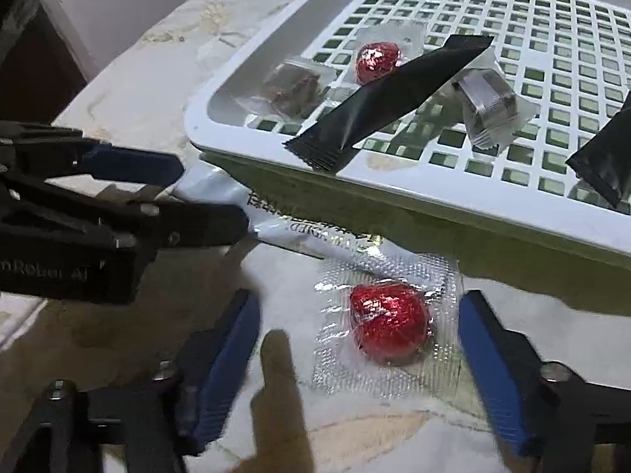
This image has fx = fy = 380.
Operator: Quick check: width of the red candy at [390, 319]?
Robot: 25 mm
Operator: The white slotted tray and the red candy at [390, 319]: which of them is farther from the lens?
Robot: The white slotted tray
